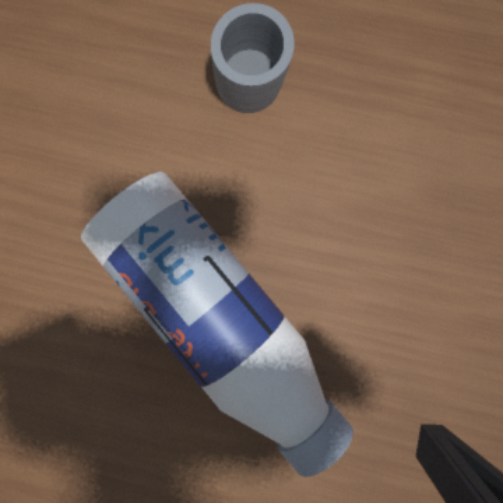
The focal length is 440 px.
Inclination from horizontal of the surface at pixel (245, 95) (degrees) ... 89
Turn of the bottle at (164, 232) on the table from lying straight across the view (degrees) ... 50
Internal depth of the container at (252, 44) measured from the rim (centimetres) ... 3.0
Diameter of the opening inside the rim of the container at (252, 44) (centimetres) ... 2.5
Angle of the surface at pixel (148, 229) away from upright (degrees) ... 80
